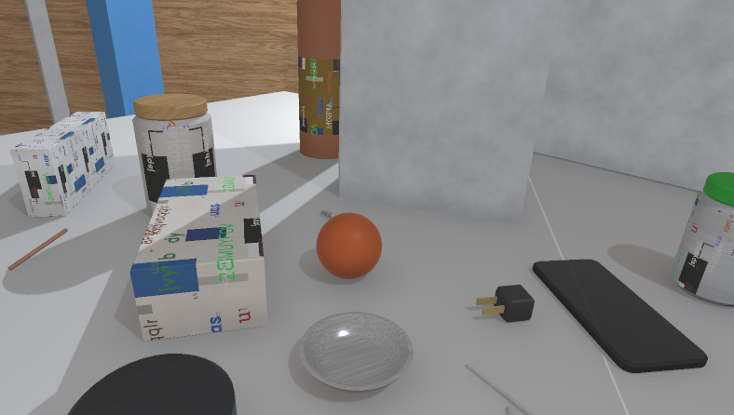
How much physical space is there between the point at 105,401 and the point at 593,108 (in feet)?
2.426

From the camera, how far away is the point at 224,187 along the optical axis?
1.481ft

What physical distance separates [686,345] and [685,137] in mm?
429

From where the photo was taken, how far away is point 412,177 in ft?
1.832

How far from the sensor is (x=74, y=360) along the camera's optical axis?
0.315 metres

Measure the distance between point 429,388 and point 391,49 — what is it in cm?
35.8

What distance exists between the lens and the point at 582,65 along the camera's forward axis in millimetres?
718

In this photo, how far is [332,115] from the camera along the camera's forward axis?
0.712 meters

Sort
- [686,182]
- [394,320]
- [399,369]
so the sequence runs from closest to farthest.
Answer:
[399,369] < [394,320] < [686,182]

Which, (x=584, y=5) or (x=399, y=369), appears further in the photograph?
(x=584, y=5)

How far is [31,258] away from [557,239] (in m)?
0.537

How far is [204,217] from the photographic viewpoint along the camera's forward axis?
1.275 ft

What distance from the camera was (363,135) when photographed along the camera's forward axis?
55.5cm

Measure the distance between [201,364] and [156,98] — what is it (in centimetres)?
34.0

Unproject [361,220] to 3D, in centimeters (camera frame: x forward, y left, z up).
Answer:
(40.3, 0.5, -1.1)

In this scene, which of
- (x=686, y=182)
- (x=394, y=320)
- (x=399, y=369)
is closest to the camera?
(x=399, y=369)

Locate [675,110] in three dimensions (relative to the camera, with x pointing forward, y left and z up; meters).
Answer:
(0.653, -0.437, 0.138)

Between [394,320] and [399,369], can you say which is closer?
[399,369]

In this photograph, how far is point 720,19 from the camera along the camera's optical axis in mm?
593

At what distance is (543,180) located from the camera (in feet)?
2.255

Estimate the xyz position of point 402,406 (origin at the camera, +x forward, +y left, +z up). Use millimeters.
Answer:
(292, -23, -126)

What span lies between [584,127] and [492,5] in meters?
0.367
